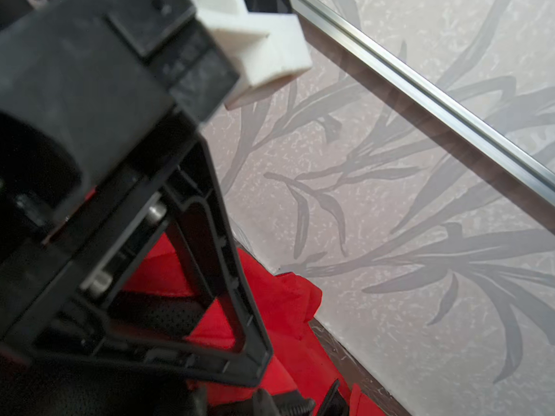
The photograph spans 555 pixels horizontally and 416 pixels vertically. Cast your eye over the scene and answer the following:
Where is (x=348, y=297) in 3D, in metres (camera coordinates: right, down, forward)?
(0.129, 0.163, 0.653)

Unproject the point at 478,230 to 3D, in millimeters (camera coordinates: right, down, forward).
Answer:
(308, 34, 568)

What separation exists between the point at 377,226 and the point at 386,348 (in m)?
0.22

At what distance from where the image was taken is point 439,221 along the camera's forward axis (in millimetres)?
582

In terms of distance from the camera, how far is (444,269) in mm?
594

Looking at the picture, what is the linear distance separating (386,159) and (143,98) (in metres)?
0.58

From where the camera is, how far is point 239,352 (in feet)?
0.35

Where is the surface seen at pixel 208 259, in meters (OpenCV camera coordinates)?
(-0.022, 0.015, 0.099)

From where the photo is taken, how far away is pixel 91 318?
68 mm

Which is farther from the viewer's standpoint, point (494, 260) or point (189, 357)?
point (494, 260)

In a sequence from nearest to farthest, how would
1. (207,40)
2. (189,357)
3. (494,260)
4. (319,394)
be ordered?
1. (207,40)
2. (189,357)
3. (319,394)
4. (494,260)

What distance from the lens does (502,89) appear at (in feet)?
1.73

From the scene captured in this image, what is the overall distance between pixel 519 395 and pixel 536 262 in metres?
0.21

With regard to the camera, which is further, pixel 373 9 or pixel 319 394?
pixel 373 9

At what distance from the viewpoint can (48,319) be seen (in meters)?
0.06

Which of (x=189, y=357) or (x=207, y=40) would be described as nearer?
(x=207, y=40)

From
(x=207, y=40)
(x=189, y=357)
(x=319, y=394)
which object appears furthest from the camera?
(x=319, y=394)

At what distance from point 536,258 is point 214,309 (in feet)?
1.97

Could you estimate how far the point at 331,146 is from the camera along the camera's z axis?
61.3 centimetres

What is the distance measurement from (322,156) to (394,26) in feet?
0.70

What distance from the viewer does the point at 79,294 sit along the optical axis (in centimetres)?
6.5

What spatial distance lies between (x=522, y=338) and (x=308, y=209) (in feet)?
1.25

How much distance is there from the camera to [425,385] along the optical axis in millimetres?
637
